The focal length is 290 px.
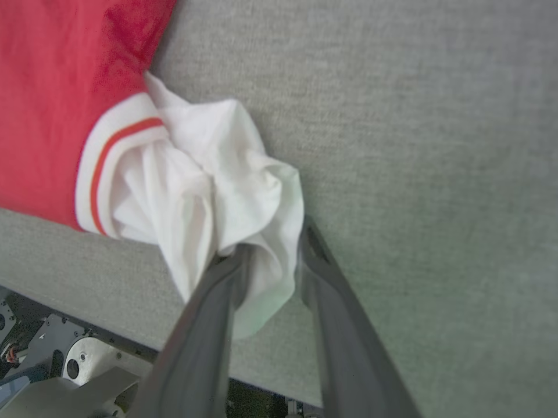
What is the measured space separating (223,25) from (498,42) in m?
0.101

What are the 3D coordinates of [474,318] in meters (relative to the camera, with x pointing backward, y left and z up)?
(-0.097, -0.066, -0.037)

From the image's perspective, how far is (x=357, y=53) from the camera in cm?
10.4

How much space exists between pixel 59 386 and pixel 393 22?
46.4 centimetres

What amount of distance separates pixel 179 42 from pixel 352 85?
0.076m

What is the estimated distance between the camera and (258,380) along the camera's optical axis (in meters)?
0.123

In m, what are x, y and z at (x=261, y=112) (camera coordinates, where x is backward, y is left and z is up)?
(-0.112, 0.007, 0.038)

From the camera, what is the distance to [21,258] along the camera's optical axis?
0.514 ft

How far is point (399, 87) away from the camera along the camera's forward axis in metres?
0.101

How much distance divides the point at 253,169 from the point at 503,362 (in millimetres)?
107

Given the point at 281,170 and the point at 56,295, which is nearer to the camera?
the point at 281,170

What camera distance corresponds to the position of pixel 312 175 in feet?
0.358

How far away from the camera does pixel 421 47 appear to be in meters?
0.100

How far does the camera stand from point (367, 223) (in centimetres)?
10.6

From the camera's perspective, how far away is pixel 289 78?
4.31 inches

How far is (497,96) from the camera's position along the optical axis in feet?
0.312

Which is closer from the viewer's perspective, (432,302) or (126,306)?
(432,302)

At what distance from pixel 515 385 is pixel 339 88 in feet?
0.393

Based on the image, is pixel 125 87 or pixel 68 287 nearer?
pixel 125 87

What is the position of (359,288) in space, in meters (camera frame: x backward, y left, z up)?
(-0.106, -0.029, -0.029)
